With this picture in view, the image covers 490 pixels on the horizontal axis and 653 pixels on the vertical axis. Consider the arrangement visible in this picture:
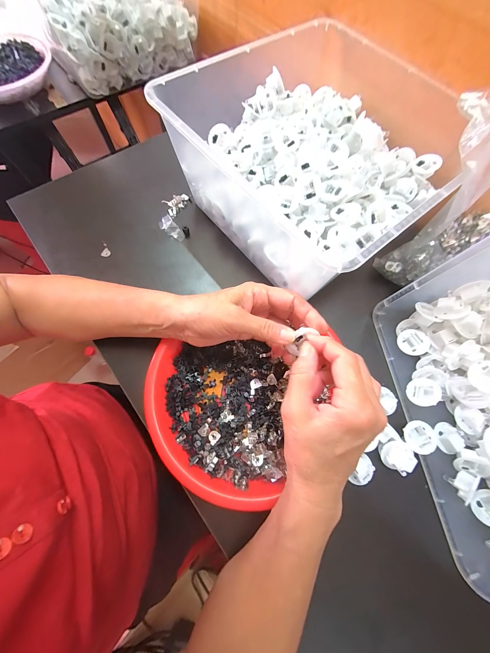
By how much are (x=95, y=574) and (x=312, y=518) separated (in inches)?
8.34

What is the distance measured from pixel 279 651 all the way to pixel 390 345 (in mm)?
302

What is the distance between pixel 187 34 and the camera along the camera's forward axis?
477 mm

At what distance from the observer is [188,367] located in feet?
0.952

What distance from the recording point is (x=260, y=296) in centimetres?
23.9

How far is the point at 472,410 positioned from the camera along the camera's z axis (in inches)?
10.71

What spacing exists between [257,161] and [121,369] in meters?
0.322

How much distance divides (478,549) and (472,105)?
43.5cm

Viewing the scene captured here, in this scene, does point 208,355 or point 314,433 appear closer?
point 314,433

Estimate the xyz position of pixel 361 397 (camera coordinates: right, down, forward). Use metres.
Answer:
(0.083, 0.051, 0.173)

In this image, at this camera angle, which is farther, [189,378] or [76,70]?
[76,70]

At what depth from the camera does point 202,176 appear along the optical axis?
0.340 metres

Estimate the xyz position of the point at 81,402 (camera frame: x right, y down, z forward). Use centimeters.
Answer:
(-24.7, 11.3, 36.6)

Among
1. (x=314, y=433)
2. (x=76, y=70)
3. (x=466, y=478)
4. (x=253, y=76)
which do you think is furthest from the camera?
(x=76, y=70)

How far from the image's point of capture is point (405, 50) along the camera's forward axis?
298 millimetres

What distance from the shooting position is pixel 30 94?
42.6cm

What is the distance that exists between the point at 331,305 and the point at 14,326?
1.272ft

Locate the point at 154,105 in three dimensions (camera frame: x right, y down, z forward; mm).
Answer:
(-95, -231, 249)

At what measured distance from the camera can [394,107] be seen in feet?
1.083

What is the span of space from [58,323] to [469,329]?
1.509 ft

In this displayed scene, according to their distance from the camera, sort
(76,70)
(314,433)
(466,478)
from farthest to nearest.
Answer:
(76,70), (466,478), (314,433)

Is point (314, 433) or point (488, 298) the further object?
point (488, 298)

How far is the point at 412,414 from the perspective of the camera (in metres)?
0.290
